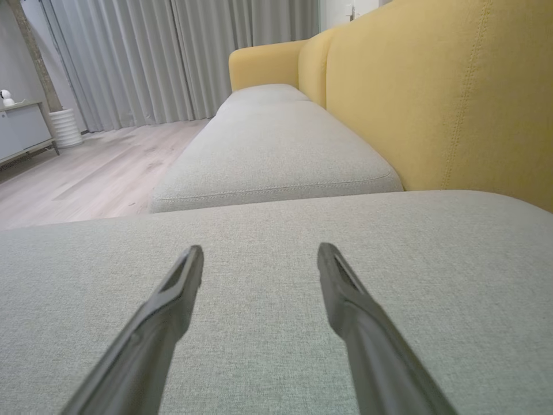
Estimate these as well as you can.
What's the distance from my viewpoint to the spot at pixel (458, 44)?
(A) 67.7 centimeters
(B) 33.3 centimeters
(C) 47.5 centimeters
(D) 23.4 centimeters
(C) 47.5 centimeters
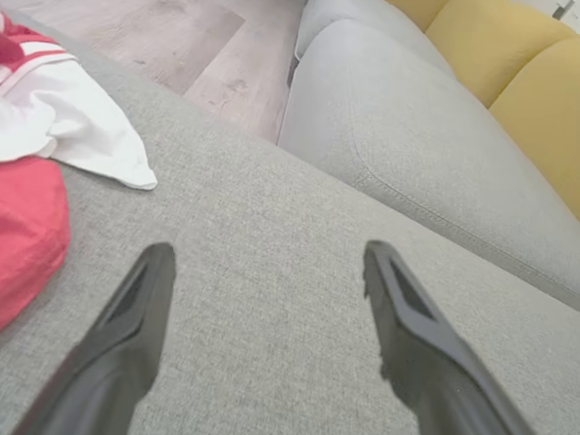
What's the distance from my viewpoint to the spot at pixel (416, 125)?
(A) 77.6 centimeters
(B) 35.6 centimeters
(A) 77.6 centimeters
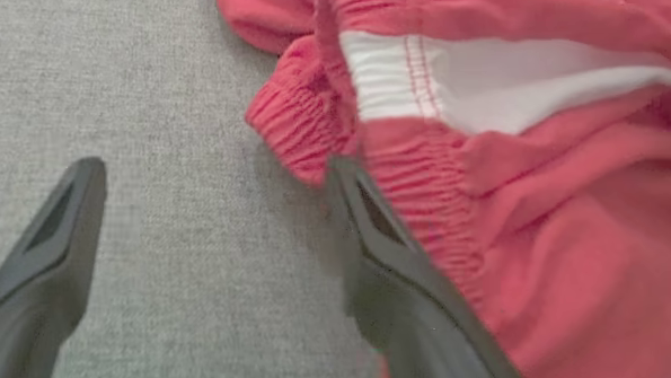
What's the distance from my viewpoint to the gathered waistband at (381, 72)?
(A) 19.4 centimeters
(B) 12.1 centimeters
(B) 12.1 centimeters
